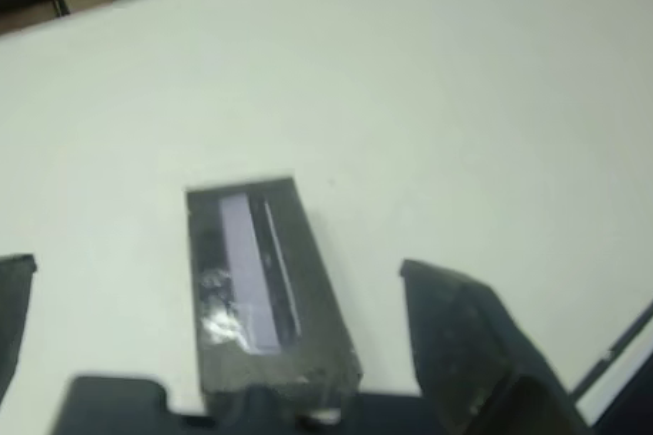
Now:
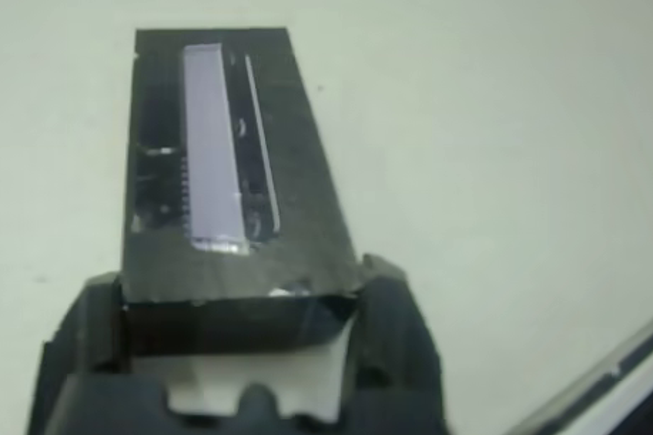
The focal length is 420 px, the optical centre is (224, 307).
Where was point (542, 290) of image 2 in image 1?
[550, 299]
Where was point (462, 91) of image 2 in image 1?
[449, 149]
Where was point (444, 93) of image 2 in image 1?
[434, 155]
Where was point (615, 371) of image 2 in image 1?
[607, 356]
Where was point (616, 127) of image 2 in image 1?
[592, 139]
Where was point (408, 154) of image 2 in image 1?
[416, 216]
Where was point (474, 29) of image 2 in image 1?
[447, 89]
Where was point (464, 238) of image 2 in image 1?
[477, 273]
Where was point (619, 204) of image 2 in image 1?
[605, 209]
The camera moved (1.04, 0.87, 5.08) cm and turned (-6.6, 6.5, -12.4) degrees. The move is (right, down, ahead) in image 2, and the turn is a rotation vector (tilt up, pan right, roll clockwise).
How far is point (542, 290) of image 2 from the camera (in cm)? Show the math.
Match in image 1: (550, 299)
Lens distortion: small
Corrected for the turn = (550, 299) rotated by (6.6, -6.5, 12.4) degrees = (479, 313)
Shift in x = 479 - 542 = -63 px
Pixels from centre = 479 - 224 = 255 px
Depth = (focal length × move right - pixels from centre × move ahead) / shift = (420 × 1.04 - 255 × 5.08) / (-63) = (436.8 - 1295.4) / (-63) = -858.6 / (-63) = 13.6 cm
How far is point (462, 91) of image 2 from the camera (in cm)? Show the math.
Match in image 1: (449, 149)
Lens distortion: small
Corrected for the turn = (449, 149) rotated by (6.6, -6.5, 12.4) degrees = (432, 150)
Shift in y = 150 - 91 = 59 px
Pixels from centre = 150 - 307 = -157 px
Depth = (focal length × move down - pixels from centre × move ahead) / shift = (420 × 0.87 - (-157) × 5.08) / 59 = (365.4 - (-797.56)) / 59 = 1162.96 / 59 = 19.7 cm
